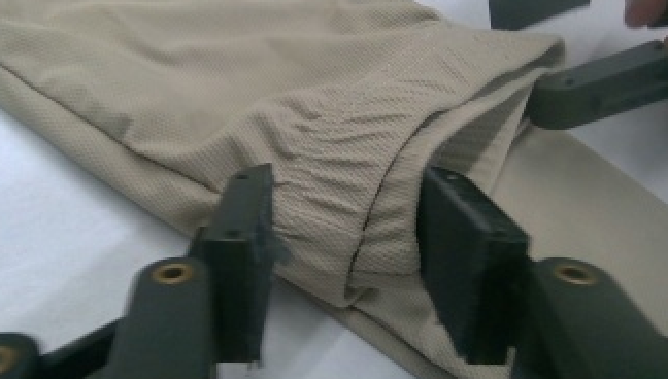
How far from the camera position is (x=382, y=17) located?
0.171m

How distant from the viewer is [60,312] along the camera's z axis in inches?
4.09

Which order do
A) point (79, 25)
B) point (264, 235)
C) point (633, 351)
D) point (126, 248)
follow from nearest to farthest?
point (633, 351) → point (264, 235) → point (126, 248) → point (79, 25)

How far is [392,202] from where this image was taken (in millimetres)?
99

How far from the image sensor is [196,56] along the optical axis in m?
0.158

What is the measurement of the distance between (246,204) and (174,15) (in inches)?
4.53

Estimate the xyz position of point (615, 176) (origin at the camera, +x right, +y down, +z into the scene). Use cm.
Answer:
(11.4, -0.5, 19.1)

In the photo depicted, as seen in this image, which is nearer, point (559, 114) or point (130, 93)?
point (130, 93)

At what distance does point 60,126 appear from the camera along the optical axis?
0.411 ft

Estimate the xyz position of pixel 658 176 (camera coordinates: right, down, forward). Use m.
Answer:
(0.141, -0.006, 0.205)

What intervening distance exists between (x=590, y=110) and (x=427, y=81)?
0.254ft

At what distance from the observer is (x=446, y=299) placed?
0.273 ft

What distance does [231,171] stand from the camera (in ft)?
0.395

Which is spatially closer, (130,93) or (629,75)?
(130,93)

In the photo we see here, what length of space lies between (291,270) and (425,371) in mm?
45

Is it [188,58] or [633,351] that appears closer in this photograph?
[633,351]

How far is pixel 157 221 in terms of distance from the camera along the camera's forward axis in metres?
0.110

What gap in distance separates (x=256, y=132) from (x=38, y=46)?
3.24 inches

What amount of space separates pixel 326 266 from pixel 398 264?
1.6 centimetres

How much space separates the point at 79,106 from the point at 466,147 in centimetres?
11.7

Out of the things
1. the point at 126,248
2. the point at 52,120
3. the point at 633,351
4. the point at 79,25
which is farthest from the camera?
the point at 79,25

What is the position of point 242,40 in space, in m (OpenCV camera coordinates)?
(-0.034, -0.056, 0.165)

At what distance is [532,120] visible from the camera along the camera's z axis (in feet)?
0.576
